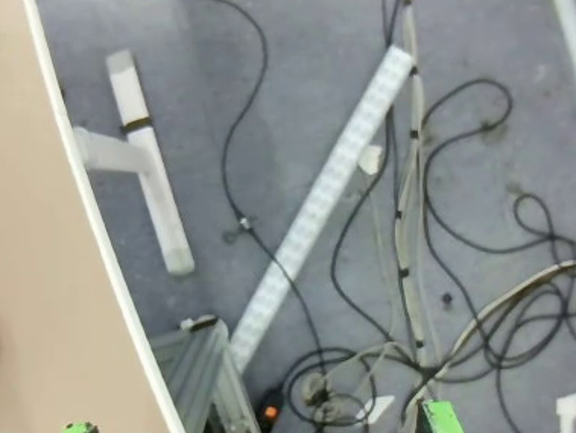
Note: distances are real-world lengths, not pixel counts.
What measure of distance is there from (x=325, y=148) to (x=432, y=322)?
47.0 centimetres

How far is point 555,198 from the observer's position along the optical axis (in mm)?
1228

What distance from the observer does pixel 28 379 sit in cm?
34.4

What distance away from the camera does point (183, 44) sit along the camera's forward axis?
1200 millimetres

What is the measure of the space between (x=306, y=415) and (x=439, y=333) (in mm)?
373

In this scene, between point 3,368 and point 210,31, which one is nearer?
point 3,368

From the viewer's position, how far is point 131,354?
344mm

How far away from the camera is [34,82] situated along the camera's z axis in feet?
1.09

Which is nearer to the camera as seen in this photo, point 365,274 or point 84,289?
point 84,289

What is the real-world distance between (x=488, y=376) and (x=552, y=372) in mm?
181

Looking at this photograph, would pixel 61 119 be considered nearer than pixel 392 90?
Yes

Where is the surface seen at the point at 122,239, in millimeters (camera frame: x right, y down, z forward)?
(-379, 47, 1231)

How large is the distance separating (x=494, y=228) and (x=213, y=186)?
652 millimetres

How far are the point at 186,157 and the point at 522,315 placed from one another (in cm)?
87.3

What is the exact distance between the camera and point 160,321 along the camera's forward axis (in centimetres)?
124.1

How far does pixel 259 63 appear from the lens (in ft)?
3.95

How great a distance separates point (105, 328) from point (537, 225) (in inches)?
44.89

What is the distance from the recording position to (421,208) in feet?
4.03

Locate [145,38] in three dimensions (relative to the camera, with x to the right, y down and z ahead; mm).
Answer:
(-322, -412, 1198)

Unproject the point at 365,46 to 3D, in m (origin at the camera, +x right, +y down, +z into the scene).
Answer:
(0.172, -0.386, 1.204)

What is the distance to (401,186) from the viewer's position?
4.015 ft
